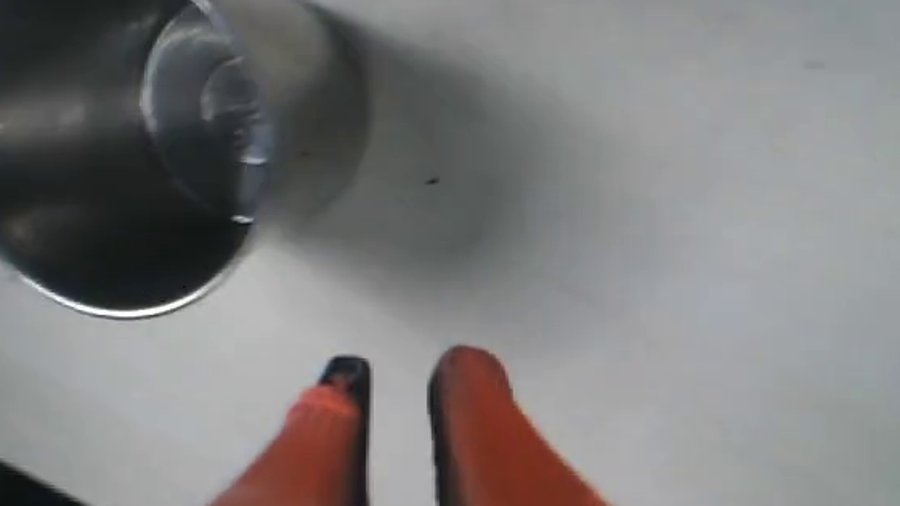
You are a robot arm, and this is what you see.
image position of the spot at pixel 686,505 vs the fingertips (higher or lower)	lower
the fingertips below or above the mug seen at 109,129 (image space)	below
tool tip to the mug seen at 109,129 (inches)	5.9
